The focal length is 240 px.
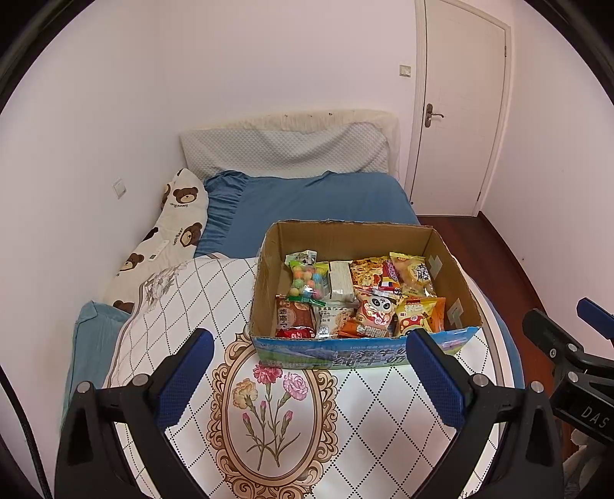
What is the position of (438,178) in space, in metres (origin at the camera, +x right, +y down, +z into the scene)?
(0.997, -0.654, 1.582)

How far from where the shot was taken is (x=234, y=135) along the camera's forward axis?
1309 millimetres

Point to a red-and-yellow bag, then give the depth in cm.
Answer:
(370, 271), 41.4 cm

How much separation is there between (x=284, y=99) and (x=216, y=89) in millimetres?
452

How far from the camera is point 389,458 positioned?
0.23m

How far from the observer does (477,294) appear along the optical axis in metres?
0.39

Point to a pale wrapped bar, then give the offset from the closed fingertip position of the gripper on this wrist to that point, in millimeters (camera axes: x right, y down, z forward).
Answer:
[334,319], offset (36, 52, 222)

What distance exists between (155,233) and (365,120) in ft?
4.51

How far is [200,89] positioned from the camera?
108.8cm

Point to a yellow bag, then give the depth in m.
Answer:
(413, 271), 0.398 m

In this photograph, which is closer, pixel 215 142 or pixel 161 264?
pixel 161 264

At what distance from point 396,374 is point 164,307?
0.45 m

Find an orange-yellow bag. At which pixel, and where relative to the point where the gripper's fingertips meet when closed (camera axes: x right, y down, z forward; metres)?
[420, 315], offset (0.160, 0.042, 0.183)

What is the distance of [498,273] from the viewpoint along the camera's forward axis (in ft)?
4.47

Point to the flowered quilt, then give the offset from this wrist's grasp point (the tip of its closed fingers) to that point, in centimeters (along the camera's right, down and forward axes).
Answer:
(269,415), offset (-6.0, 18.6, 15.7)

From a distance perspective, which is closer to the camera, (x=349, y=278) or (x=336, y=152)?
(x=349, y=278)

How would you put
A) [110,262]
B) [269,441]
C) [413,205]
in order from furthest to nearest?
[413,205] → [110,262] → [269,441]

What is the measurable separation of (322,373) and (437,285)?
10.08 inches

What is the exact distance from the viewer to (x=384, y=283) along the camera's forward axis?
1.289 ft

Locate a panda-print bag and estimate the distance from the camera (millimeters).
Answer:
[374,311], 318 millimeters

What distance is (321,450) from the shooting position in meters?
0.25

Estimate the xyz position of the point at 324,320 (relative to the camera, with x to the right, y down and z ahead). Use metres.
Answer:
(0.021, 0.088, 0.349)

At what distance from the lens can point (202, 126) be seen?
127.9 cm
